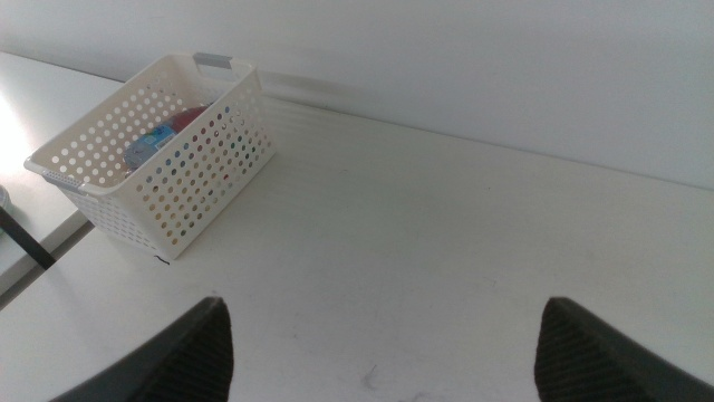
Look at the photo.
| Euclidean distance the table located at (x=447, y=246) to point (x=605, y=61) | 25.7 cm |
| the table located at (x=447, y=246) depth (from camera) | 58.3 cm |
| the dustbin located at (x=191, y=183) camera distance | 63.0 cm |
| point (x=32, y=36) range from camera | 123.0 cm |
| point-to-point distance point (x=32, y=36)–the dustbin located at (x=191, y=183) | 91.4 cm |
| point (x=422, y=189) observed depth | 65.9 cm |
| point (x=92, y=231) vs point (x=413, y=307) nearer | Point (x=413, y=307) |
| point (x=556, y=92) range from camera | 58.9 cm |
